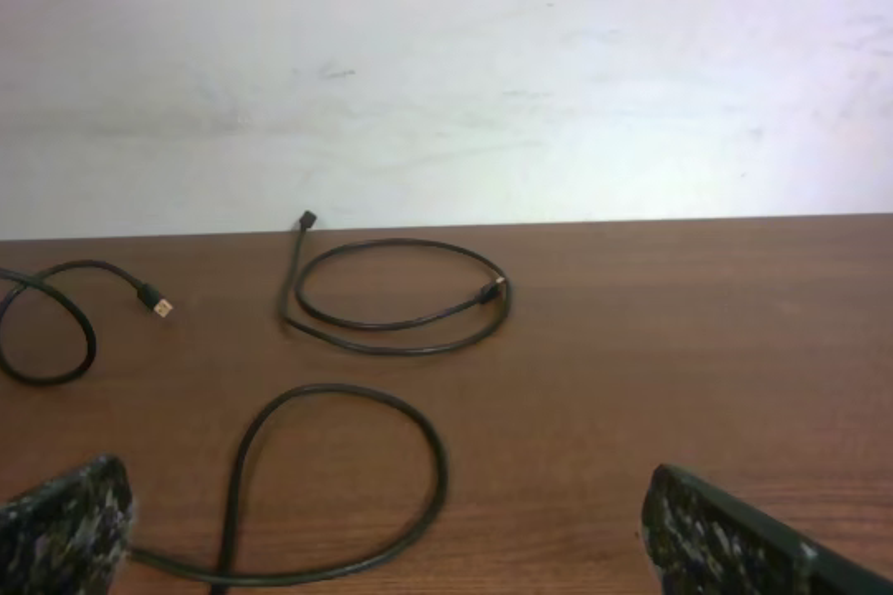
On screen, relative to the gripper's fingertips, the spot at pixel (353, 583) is lower.
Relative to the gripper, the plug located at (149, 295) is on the left.
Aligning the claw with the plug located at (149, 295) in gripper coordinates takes 21.6 centimeters to the left and 13.0 centimeters down.
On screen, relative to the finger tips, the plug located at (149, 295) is higher.
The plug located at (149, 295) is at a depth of 46.5 centimeters.
